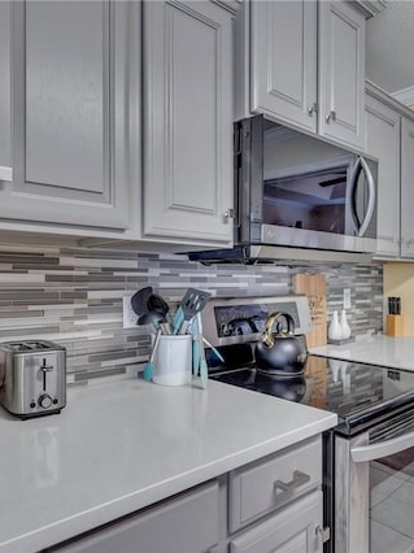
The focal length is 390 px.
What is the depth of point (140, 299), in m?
1.435
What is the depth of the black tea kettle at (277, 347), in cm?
151.5
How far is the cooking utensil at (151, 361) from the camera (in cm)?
137.4
